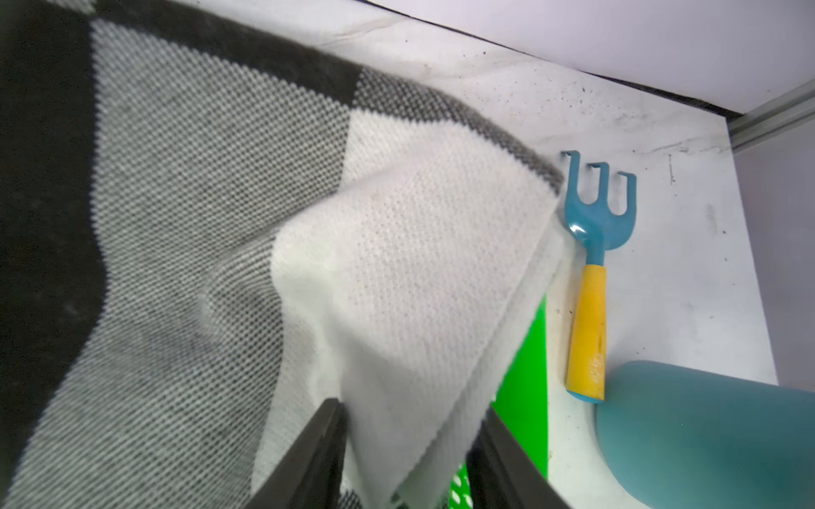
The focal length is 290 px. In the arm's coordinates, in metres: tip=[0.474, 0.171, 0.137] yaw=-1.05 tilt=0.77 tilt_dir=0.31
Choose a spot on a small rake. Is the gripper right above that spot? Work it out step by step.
Small rake: at (591, 282)
Spot straight below the gripper: (371, 375)
Gap right in the picture: about 0.182 m
Gap up in the picture: about 0.068 m
Picture right, in the arm's axes = (cos(yaw), sin(yaw)) = (cos(-1.05), sin(-1.05)) = (0.498, -0.867)
Picture up, in the arm's axes = (-sin(yaw), cos(yaw)) = (0.867, 0.498)
Move = gap right * picture right + gap up * picture up = 0.182 * (0.498, -0.867) + 0.068 * (0.867, 0.498) = (0.150, -0.124) m
Target = tip + move = (0.474, 0.171) + (0.150, -0.124) = (0.624, 0.047) m
Distance to move = sqrt(0.150^2 + (-0.124)^2) = 0.195 m
Lined up (within 0.02 m)? 0.195 >= 0.02, so no
